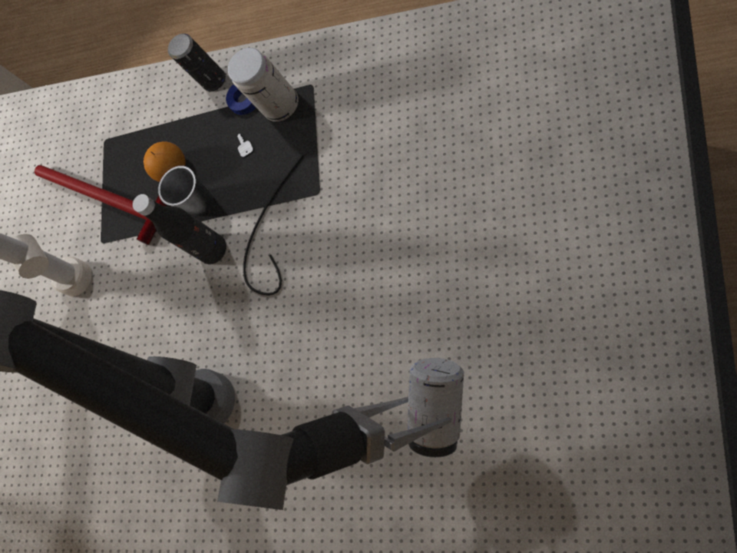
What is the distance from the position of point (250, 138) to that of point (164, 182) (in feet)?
0.60

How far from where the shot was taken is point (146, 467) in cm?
150.8

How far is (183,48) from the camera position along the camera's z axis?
1587mm

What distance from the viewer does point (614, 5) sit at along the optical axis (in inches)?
57.66

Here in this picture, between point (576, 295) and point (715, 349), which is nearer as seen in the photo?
point (715, 349)

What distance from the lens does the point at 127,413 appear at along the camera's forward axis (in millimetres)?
1017

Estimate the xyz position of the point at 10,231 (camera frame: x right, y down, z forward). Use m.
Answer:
(-0.739, -0.093, 1.780)

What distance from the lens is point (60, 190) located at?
1.77 m

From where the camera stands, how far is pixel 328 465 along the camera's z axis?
1.08 metres

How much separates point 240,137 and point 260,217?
7.11 inches

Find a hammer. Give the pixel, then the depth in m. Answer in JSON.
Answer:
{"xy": [100, 197], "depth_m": 1.692}

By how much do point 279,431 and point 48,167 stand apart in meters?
0.78

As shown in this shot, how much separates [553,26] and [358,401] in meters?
0.72

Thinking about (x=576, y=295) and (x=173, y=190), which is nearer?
(x=576, y=295)

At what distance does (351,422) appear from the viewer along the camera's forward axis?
1.11m

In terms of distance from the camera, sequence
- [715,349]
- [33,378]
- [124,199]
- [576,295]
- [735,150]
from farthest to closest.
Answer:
[735,150] → [124,199] → [576,295] → [715,349] → [33,378]

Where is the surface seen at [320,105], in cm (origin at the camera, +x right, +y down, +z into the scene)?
(-9.0, -31.9, 161.0)

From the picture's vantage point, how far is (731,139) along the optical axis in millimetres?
2078
